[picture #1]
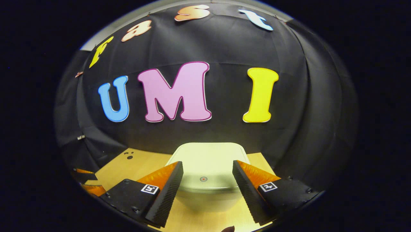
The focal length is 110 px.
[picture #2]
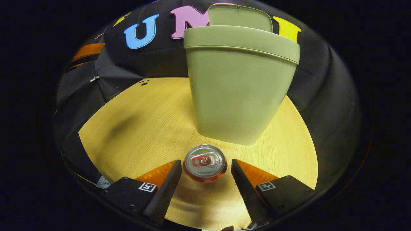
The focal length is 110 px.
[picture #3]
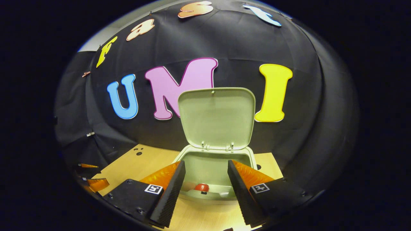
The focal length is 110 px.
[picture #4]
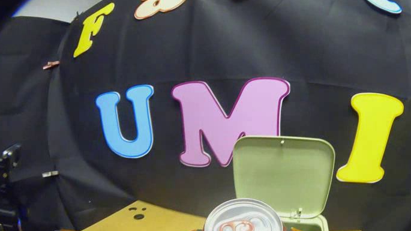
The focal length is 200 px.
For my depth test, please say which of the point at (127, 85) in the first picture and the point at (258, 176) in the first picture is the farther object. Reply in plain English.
For the point at (127, 85) in the first picture versus the point at (258, 176) in the first picture, the deeper object is the point at (127, 85) in the first picture.
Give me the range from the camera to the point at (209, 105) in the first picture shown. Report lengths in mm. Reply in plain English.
Looking through the camera, the point at (209, 105) in the first picture shown is about 443 mm away.
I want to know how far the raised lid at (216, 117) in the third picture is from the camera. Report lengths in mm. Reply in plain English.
The range from the camera to the raised lid at (216, 117) in the third picture is 258 mm.
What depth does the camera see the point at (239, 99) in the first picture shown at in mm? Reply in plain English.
The depth of the point at (239, 99) in the first picture shown is 424 mm.
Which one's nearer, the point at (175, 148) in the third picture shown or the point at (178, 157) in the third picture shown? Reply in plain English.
Of the point at (175, 148) in the third picture shown and the point at (178, 157) in the third picture shown, nearest the camera position is the point at (178, 157) in the third picture shown.
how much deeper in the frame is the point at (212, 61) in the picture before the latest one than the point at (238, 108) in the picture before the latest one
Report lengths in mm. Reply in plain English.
Taking the point at (238, 108) in the picture before the latest one as the reference, the point at (212, 61) in the picture before the latest one is farther away by 103 mm.
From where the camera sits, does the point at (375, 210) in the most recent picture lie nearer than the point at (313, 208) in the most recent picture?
no
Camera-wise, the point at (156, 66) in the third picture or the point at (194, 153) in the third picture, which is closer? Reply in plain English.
Comparing the point at (156, 66) in the third picture with the point at (194, 153) in the third picture, the nearer to the camera is the point at (194, 153) in the third picture.
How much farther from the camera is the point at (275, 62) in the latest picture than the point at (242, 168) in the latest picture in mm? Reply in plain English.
The point at (275, 62) in the latest picture is more remote from the camera than the point at (242, 168) in the latest picture by 107 mm.
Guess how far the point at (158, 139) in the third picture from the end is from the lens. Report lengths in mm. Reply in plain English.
The point at (158, 139) in the third picture from the end appears at a camera distance of 259 mm.
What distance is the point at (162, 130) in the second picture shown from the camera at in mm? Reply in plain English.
From the look of it, the point at (162, 130) in the second picture shown is 284 mm from the camera.
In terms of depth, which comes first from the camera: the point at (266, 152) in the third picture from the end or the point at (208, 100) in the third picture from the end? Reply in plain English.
Depth-wise, of the point at (266, 152) in the third picture from the end and the point at (208, 100) in the third picture from the end, the nearer is the point at (208, 100) in the third picture from the end.
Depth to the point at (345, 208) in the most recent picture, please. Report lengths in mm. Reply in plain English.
The point at (345, 208) in the most recent picture is at a depth of 415 mm.
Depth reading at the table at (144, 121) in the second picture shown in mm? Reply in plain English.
The table at (144, 121) in the second picture shown has a depth from the camera of 314 mm.
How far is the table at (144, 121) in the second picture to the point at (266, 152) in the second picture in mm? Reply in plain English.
Straight-line distance, the table at (144, 121) in the second picture to the point at (266, 152) in the second picture: 392 mm.
